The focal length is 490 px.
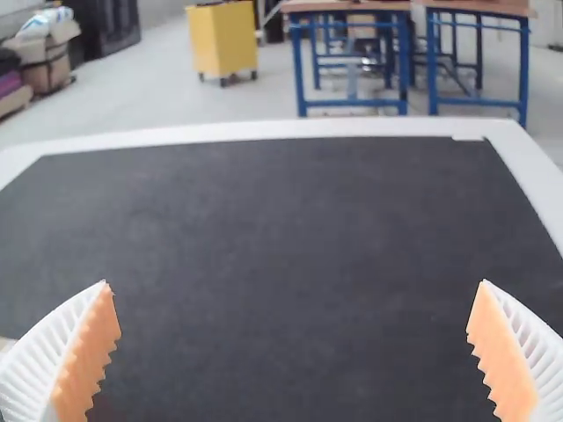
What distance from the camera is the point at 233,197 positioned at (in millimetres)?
747

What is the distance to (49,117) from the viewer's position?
4.44 meters

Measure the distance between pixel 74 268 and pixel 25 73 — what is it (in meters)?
5.95

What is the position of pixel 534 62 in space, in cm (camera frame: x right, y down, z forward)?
(347.8, -224.8, 564.5)

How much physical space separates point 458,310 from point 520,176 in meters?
0.41

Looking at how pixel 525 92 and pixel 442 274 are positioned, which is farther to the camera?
pixel 525 92

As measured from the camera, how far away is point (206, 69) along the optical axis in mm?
4642

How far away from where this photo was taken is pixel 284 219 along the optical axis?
670 millimetres

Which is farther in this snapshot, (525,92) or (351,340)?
(525,92)

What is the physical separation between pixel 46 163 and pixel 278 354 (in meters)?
0.85

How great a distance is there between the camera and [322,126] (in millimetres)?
1040

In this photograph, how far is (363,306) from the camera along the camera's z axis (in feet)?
1.60

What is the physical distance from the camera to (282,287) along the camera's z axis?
53.0 centimetres

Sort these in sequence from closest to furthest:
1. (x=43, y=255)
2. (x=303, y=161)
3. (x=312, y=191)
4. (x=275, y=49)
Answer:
1. (x=43, y=255)
2. (x=312, y=191)
3. (x=303, y=161)
4. (x=275, y=49)

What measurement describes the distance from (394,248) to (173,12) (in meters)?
8.37

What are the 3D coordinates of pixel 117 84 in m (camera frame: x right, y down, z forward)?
(-2.071, -1.662, 5.346)

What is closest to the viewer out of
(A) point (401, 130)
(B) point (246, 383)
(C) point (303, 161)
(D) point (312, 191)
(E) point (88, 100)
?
(B) point (246, 383)

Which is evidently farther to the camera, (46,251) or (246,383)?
(46,251)

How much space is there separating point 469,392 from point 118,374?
0.32 m

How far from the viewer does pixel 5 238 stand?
68.5cm

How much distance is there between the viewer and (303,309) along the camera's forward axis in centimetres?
49.2

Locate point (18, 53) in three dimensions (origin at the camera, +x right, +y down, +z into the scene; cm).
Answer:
(-352.1, -220.0, 497.4)

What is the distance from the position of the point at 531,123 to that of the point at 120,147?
3428 mm
